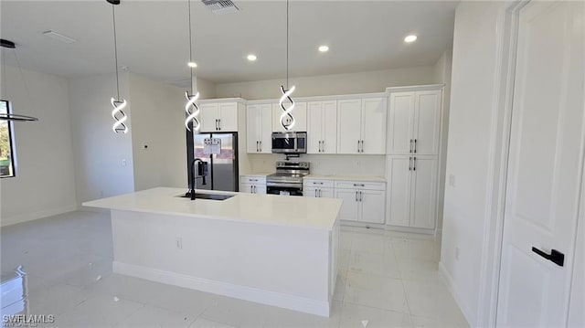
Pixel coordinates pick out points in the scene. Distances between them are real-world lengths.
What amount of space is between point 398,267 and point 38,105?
7020mm

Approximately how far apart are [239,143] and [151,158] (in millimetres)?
2134

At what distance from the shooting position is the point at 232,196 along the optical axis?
281cm

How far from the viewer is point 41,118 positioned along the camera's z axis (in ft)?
15.7

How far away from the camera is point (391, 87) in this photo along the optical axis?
420 cm

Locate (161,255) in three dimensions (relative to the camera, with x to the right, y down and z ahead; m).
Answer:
(-1.41, 0.98, 2.55)

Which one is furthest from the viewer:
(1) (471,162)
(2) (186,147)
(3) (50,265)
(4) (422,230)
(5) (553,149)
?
(2) (186,147)

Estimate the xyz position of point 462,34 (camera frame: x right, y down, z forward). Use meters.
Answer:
(1.65, -1.26, 2.30)

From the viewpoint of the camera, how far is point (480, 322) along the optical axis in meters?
1.78

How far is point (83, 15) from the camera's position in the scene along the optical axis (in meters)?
2.64

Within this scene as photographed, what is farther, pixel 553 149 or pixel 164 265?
pixel 164 265

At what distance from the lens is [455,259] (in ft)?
7.68

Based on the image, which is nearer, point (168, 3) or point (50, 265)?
point (168, 3)

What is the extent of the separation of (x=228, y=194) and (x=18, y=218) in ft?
15.5

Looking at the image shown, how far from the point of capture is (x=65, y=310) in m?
2.13

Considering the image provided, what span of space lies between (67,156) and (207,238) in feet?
16.8

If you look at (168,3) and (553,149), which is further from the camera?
(168,3)

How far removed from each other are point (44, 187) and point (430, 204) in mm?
7414

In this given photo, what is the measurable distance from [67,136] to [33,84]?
1122 millimetres

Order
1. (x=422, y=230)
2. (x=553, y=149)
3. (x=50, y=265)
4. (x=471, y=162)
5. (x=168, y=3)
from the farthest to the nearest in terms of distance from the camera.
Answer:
(x=422, y=230), (x=50, y=265), (x=168, y=3), (x=471, y=162), (x=553, y=149)

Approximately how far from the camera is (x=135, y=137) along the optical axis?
4.88m

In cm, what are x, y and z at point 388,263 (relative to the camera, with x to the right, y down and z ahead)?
(120, 125, 298)

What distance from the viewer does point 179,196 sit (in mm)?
2830
